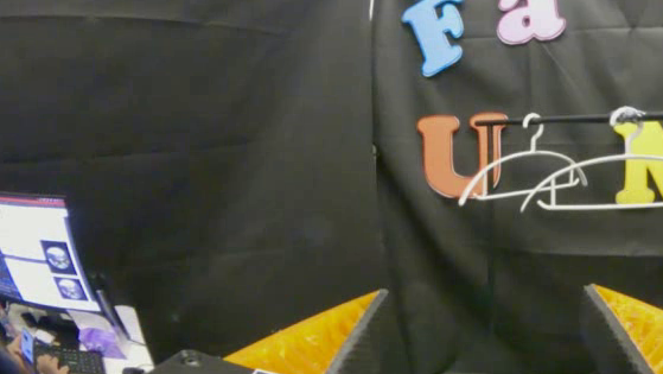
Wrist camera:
Depth reading at the spot at (275, 140), in m? Round it.
1.12 m.

What's the spatial distance between the spot at (483, 40) and the spot at (231, 266), in m? Round it.
1.10 m.

Tell me how far into the scene the spot at (637, 255) sits, measured from the camera. In m, please. Round it.
0.79 m.

Need the closer of the spot at (231, 266) and the spot at (489, 336) to the camera.
The spot at (231, 266).

